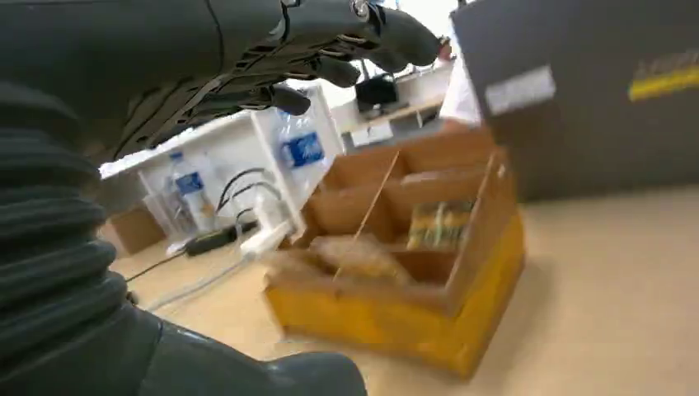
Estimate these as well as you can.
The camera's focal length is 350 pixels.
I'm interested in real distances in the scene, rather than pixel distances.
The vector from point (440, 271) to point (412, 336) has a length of 5.1 centimeters.
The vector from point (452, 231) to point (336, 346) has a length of 14.5 centimeters.
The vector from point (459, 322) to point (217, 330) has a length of 31.1 centimeters.
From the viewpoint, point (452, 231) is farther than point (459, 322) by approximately 6.6 centimeters.
